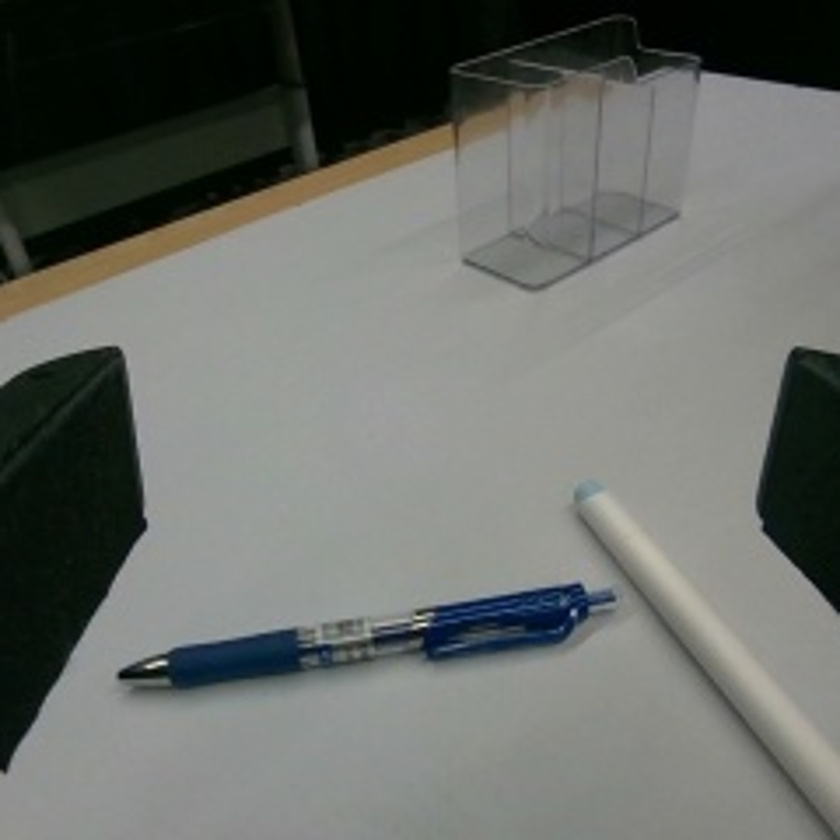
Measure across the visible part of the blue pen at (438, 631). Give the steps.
Real size ≈ 14.7 cm
Endpoints: (124, 679), (609, 606)
Size in pixels = sqrt((609 - 124)^2 + (679 - 606)^2) = 490 px
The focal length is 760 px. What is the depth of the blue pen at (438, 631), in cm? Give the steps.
Depth = focal length * real size / size in pixels = 760 * 14.7 / 490 = 22.8 cm
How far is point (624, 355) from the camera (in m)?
0.34
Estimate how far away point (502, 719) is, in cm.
20.7
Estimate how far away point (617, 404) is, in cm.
31.2
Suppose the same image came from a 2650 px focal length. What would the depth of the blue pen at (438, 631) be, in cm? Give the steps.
Depth = focal length * real size / size in pixels = 2650 * 14.7 / 490 = 79.5 cm
